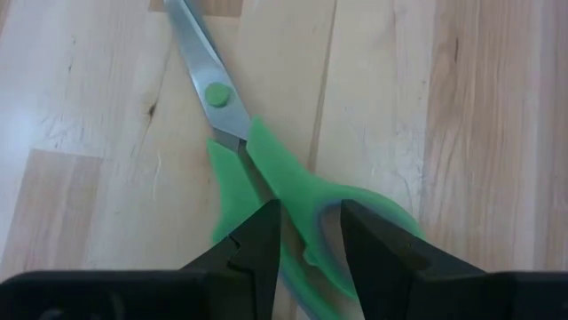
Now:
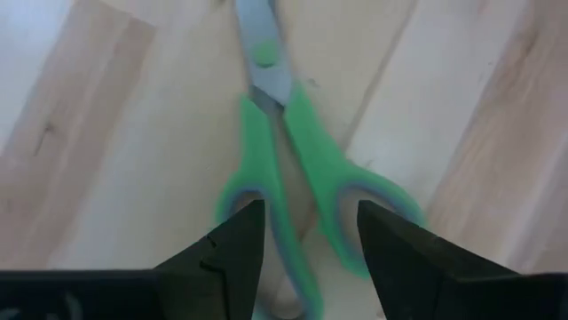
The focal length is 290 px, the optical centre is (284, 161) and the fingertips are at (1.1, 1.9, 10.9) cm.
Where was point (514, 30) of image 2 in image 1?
[434, 43]
